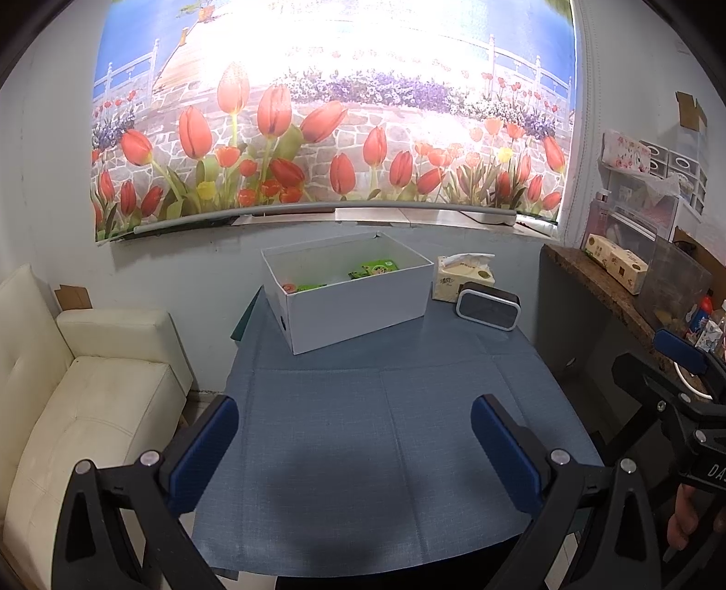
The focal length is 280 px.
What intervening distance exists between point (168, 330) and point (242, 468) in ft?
2.289

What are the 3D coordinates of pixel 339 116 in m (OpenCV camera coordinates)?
(-0.051, -0.408, 0.550)

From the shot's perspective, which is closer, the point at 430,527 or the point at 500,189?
the point at 430,527

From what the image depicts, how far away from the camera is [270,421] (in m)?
0.344

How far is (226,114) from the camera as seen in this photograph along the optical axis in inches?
19.34

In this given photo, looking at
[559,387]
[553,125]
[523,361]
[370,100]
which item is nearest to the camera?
[559,387]

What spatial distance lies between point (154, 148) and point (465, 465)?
2.881 feet

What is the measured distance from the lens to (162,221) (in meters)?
0.573

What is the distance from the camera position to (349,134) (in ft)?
1.897

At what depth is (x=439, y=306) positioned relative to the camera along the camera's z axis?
0.620 m

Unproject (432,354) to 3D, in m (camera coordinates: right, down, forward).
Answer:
(0.124, 0.104, 0.484)

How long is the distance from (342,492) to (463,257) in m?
0.507

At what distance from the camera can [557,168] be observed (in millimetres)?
695

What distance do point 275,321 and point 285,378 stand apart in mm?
156

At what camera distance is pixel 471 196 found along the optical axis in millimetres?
718

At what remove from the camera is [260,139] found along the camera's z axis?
1.790ft

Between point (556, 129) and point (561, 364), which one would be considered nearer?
point (556, 129)

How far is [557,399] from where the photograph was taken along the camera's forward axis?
15.10 inches

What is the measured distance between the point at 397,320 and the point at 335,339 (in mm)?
131

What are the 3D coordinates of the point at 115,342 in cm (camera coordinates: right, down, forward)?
(-85.8, 14.6, 68.9)

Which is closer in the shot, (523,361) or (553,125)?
(523,361)

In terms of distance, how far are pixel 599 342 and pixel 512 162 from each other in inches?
42.81

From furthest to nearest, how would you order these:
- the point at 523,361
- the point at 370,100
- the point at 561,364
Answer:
1. the point at 561,364
2. the point at 370,100
3. the point at 523,361
